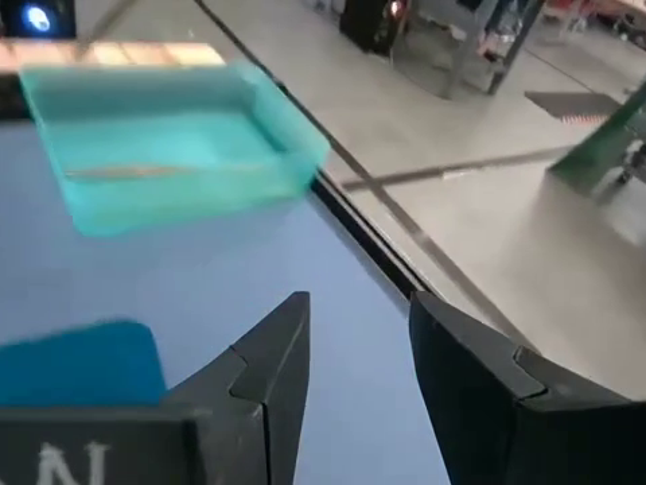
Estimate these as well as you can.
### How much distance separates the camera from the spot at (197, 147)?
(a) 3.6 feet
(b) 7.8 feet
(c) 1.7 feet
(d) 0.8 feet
c

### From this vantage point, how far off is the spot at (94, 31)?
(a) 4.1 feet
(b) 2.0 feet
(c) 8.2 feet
c

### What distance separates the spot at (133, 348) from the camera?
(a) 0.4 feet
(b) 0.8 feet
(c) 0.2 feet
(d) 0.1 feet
b

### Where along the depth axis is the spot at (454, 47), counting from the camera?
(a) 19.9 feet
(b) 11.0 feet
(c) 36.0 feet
b

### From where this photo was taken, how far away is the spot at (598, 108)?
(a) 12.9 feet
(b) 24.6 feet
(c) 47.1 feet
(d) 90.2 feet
a

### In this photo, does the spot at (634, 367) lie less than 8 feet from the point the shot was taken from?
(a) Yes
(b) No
a

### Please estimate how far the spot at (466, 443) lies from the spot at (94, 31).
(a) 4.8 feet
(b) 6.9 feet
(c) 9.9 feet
c

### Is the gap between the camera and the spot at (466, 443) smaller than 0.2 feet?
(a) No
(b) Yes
a

